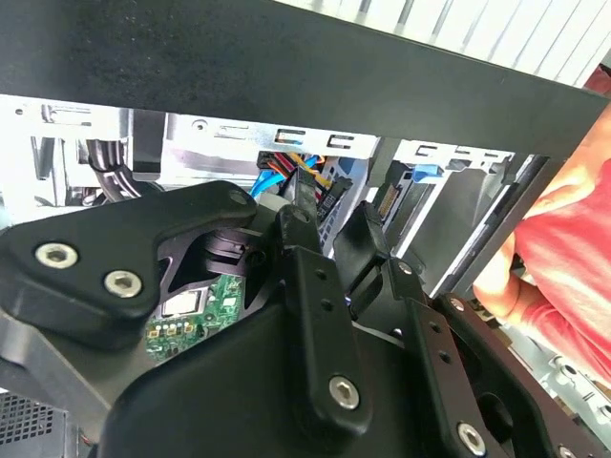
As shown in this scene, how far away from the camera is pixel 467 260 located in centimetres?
25.3

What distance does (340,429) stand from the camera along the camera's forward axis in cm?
6.2

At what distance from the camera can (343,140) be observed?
5.90 inches

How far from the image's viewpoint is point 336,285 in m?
0.095

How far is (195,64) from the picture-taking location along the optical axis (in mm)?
107

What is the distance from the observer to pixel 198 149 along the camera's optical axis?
129 millimetres

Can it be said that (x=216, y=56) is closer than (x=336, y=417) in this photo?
No

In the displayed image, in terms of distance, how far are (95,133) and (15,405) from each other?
0.246m

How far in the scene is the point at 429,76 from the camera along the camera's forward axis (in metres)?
0.141

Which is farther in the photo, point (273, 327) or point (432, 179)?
point (432, 179)

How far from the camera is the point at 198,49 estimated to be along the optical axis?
0.104 metres

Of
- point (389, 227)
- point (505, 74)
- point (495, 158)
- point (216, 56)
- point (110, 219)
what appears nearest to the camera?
point (110, 219)

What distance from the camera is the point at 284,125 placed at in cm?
13.1

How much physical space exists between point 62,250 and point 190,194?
0.130 ft

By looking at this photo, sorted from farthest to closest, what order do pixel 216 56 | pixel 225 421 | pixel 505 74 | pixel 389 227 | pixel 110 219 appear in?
pixel 389 227, pixel 505 74, pixel 216 56, pixel 110 219, pixel 225 421

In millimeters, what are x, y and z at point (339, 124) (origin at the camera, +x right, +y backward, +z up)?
(13, -139, 37)

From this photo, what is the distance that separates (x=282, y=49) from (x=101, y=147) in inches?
3.03

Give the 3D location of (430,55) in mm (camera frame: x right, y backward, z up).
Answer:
(45, -135, 61)

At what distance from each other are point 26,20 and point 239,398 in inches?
3.76

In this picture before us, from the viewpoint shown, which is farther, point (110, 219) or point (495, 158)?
point (495, 158)

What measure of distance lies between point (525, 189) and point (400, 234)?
0.248 ft

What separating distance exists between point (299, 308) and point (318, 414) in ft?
0.081

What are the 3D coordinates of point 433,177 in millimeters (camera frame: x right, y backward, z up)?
(67, -194, 25)
